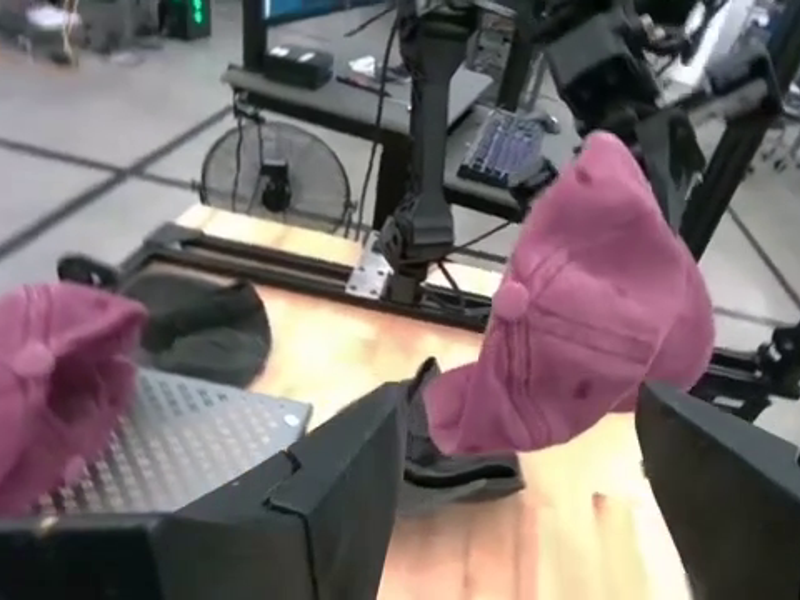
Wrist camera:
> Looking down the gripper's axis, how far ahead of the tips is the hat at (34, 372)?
16.1 centimetres.
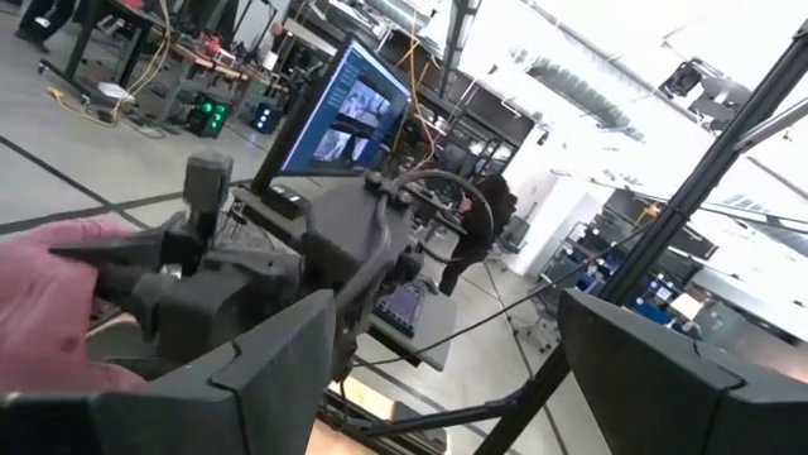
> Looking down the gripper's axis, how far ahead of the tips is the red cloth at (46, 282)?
12.3 centimetres.
